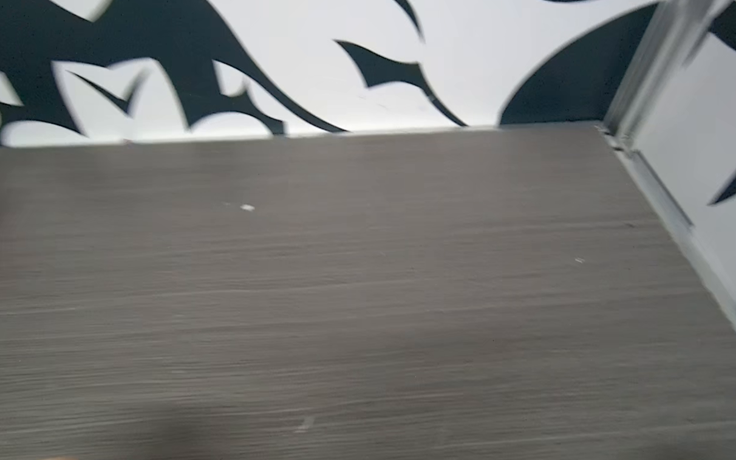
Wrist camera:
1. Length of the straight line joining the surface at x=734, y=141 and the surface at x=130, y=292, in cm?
I get 56.9cm.
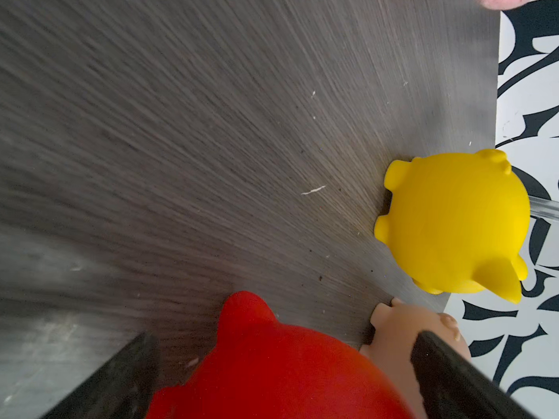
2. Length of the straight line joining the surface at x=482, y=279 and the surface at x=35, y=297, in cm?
I get 25.2cm.
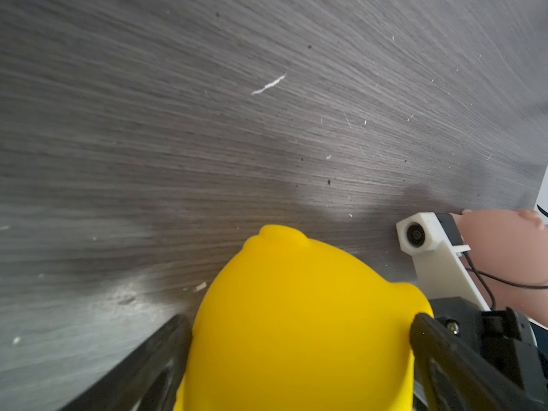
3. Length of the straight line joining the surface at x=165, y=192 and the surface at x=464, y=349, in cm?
I get 13.4cm.
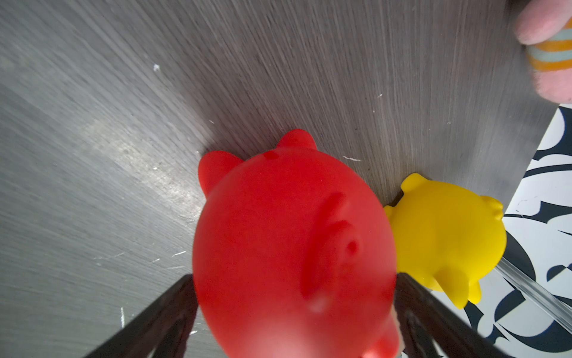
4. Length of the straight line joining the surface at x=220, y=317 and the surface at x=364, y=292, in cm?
I get 5.4cm.
